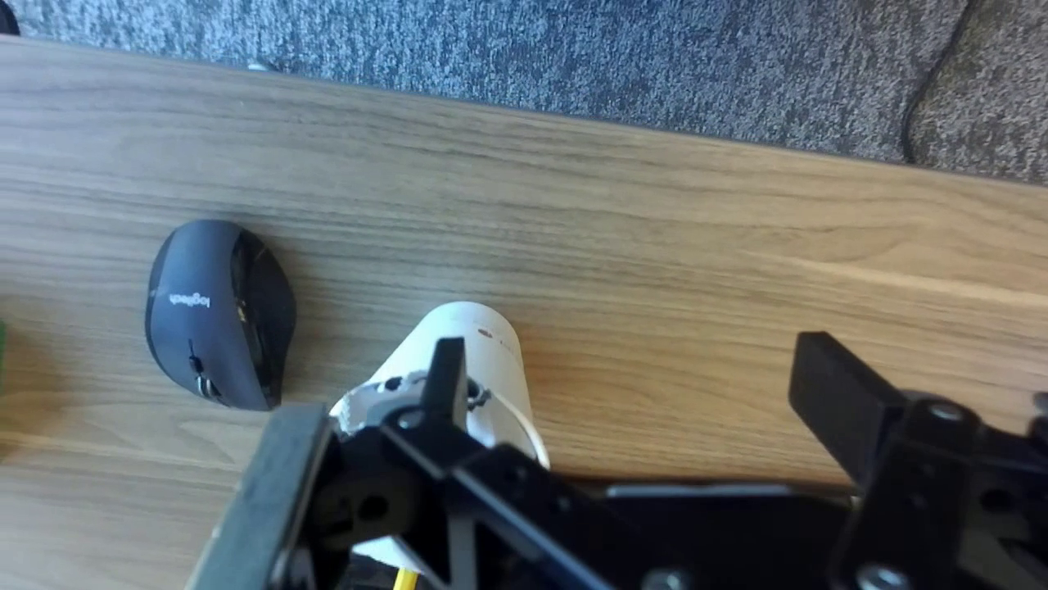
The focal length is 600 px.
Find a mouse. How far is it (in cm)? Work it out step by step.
Position in the image: (219, 301)
Endpoints: (203, 398), (236, 225)
Size in the image = sqrt((236 - 203)^2 + (398 - 225)^2) = 176 px
Real size: about 9.0 cm
Depth = focal length * real size / size in the image = 600 * 9.0 / 176 = 30.7 cm
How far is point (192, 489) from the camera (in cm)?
36.7
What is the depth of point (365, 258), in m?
0.316
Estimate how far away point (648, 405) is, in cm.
33.0
